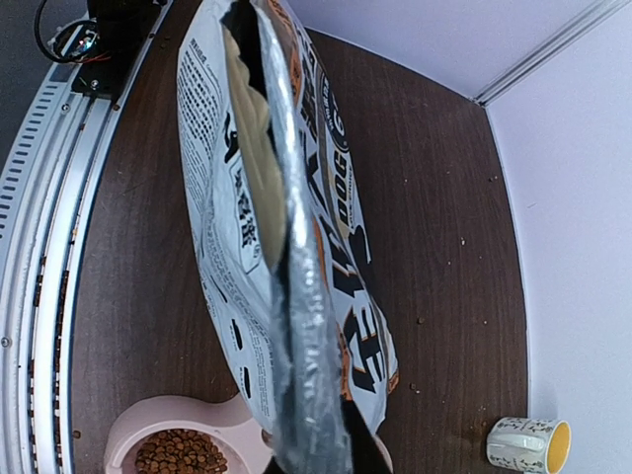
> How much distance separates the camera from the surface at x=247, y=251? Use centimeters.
Approximately 11.6 centimeters
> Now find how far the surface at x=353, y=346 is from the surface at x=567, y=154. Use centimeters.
Approximately 64.8 centimeters
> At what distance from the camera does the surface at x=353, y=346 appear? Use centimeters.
Approximately 14.0 centimeters
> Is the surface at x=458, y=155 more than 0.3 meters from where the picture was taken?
Yes
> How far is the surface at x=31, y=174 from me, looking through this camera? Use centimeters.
Approximately 27.2 centimeters
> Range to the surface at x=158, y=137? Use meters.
Approximately 0.355 meters
